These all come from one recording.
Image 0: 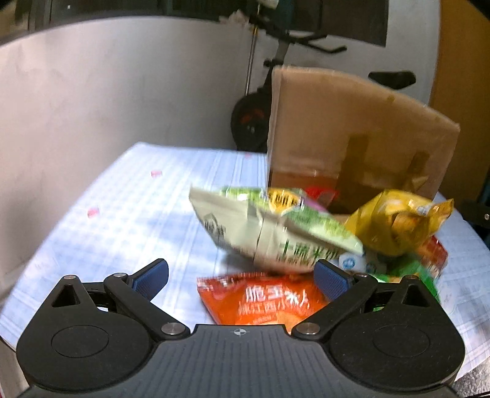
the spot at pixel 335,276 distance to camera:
10.5 cm
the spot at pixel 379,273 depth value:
23.6 cm
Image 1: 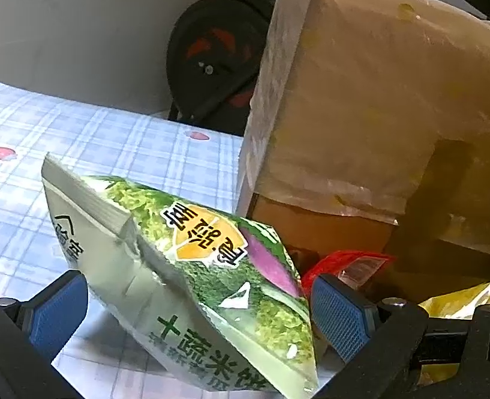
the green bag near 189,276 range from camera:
17.3 cm
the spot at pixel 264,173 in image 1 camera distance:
26.1 cm
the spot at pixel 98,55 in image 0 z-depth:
67.3 cm
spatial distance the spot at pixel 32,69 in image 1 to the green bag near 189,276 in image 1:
112.2 cm
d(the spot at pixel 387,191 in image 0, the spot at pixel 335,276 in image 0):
18.7 cm
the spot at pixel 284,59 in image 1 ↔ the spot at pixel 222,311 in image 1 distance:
15.0 cm
